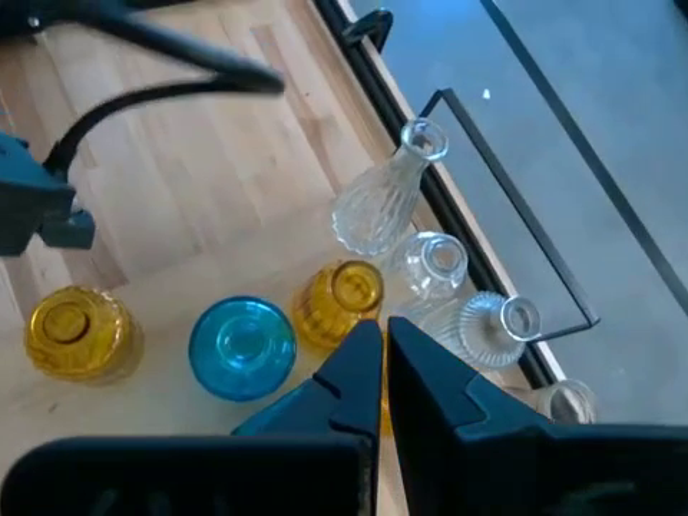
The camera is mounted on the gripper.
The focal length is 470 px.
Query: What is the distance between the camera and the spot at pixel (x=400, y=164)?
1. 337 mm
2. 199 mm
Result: 1.
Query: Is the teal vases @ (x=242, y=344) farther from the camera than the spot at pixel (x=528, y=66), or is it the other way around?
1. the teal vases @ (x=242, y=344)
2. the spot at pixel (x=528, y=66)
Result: 2.
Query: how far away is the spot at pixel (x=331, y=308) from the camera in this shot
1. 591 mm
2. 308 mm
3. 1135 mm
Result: 2.
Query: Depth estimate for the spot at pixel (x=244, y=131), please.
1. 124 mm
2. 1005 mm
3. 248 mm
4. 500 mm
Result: 4.
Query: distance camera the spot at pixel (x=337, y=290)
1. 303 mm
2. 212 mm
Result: 1.
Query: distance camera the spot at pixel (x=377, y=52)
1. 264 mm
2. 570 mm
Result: 2.
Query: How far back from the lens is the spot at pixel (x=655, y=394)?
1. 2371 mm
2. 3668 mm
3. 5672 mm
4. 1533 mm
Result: 4.
